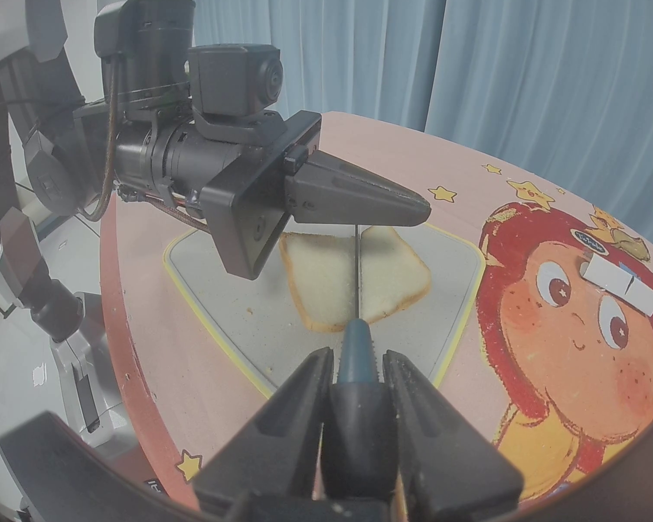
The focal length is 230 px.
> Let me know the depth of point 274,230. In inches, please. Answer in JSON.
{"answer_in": 4.5}
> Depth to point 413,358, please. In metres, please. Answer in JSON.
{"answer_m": 0.128}
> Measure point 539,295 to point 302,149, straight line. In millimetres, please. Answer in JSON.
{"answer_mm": 219}
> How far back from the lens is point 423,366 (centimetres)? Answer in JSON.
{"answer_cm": 12.4}
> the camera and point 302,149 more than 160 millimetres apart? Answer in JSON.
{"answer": false}
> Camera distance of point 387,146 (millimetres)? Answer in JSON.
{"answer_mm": 355}
